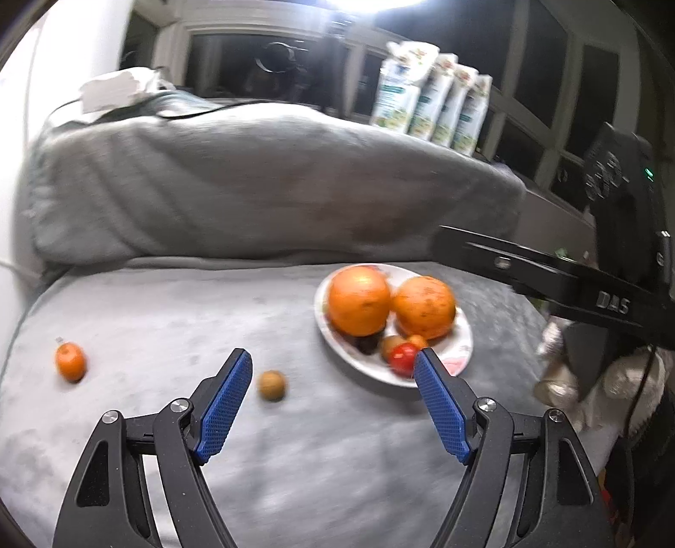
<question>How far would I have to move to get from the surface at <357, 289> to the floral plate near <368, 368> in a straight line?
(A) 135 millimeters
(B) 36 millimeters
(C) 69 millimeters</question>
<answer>C</answer>
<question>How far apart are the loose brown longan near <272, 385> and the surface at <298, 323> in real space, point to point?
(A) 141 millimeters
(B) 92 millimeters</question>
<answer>B</answer>
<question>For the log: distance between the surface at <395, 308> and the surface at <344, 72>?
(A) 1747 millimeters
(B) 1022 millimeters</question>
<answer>B</answer>
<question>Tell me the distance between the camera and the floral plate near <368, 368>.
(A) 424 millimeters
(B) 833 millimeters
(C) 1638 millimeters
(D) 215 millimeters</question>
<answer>D</answer>
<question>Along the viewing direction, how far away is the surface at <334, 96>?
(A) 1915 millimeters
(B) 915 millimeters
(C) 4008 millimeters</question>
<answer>B</answer>
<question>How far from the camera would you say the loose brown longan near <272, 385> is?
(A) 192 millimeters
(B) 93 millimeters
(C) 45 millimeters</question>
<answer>A</answer>
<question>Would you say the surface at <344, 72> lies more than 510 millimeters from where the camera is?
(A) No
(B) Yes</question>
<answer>B</answer>
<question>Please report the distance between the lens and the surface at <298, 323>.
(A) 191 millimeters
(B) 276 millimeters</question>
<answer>B</answer>
